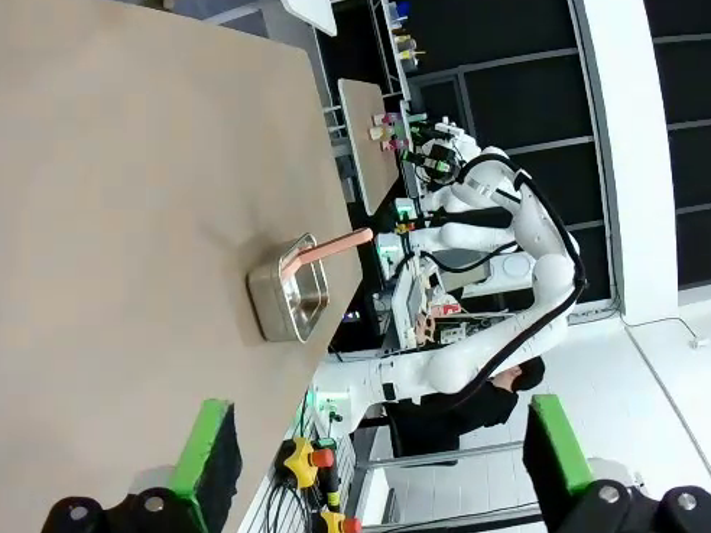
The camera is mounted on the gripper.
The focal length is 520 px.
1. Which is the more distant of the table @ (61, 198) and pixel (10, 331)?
The table @ (61, 198)
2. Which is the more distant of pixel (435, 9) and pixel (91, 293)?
Pixel (435, 9)
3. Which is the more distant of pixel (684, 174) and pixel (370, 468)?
Pixel (684, 174)
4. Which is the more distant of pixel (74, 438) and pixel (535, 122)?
Pixel (535, 122)
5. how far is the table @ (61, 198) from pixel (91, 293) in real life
8.4 cm
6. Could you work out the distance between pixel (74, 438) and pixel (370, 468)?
124.1 cm
